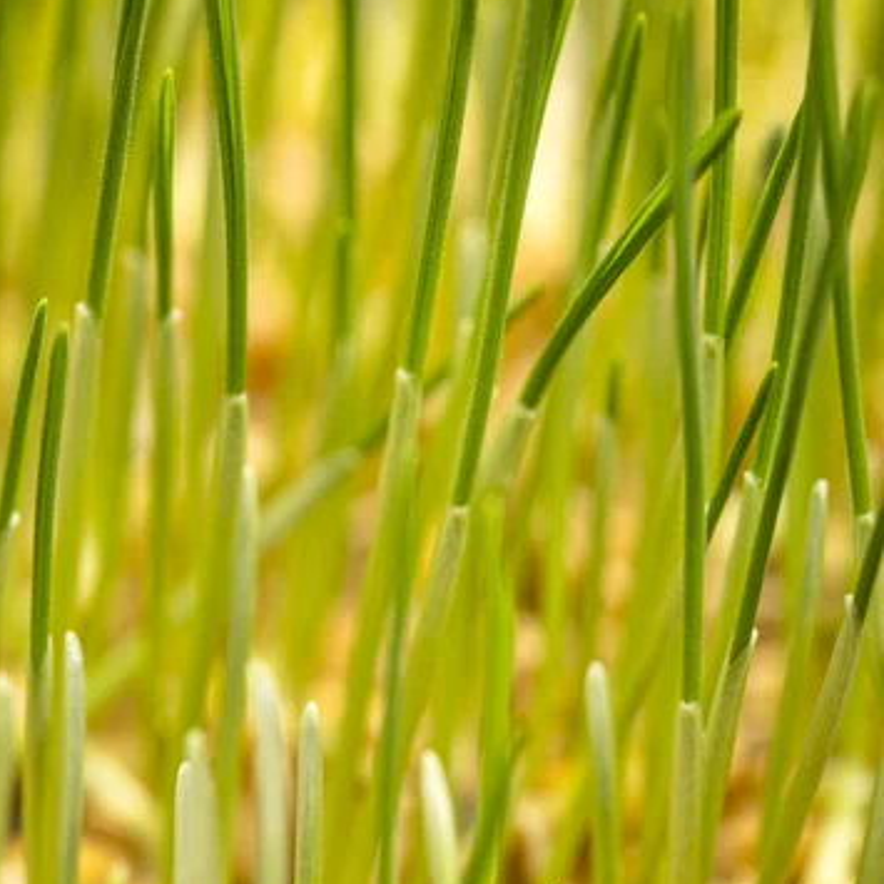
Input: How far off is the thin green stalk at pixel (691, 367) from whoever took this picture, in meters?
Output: Estimated at 0.106 m.
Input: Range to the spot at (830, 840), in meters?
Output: I'd say 0.152 m.
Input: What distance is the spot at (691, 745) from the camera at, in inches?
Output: 4.7 in.
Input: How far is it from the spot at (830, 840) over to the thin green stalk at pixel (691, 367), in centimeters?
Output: My estimate is 5.3 cm.
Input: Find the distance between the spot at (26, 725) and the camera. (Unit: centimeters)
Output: I'd say 13.0 cm.
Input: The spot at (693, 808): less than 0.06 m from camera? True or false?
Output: false
